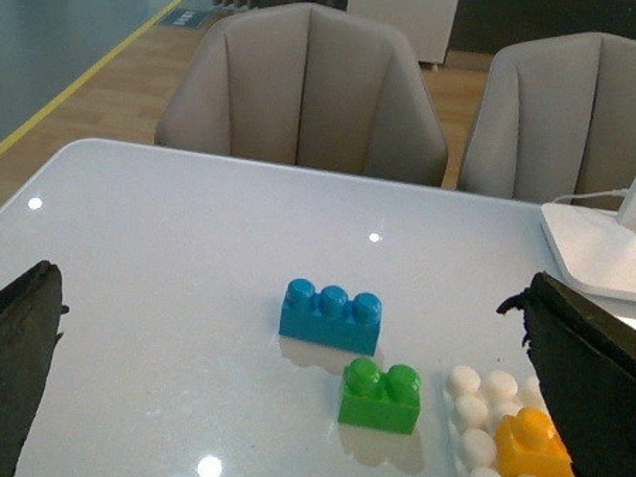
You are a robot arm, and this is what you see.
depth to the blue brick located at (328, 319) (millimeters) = 537
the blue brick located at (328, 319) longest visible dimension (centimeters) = 9
